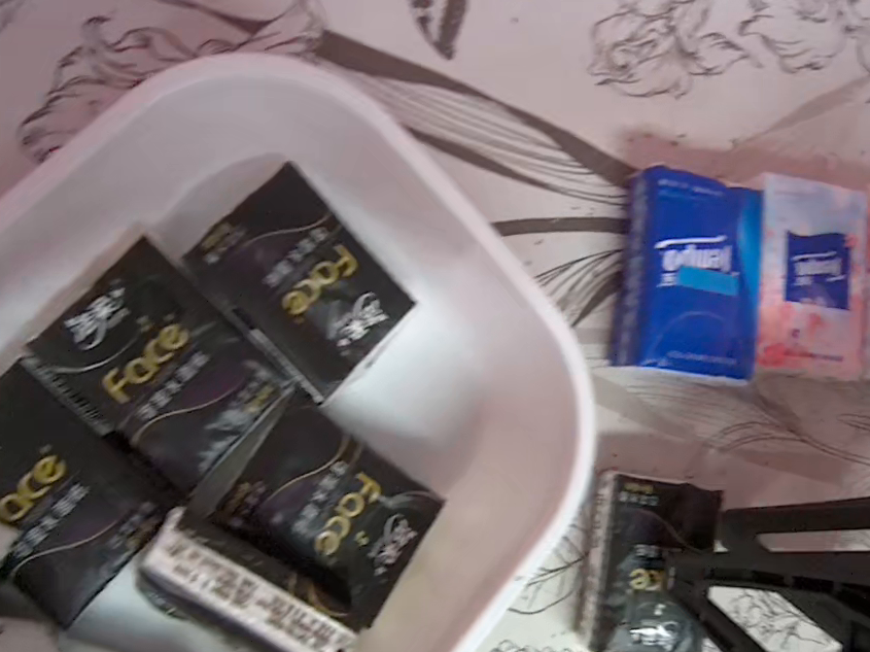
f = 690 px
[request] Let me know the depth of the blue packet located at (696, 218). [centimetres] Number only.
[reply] 26.1
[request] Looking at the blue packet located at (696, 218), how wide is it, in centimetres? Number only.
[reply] 5.2
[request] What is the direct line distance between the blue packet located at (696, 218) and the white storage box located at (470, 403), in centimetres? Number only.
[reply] 10.7
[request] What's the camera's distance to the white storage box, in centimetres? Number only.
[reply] 26.2
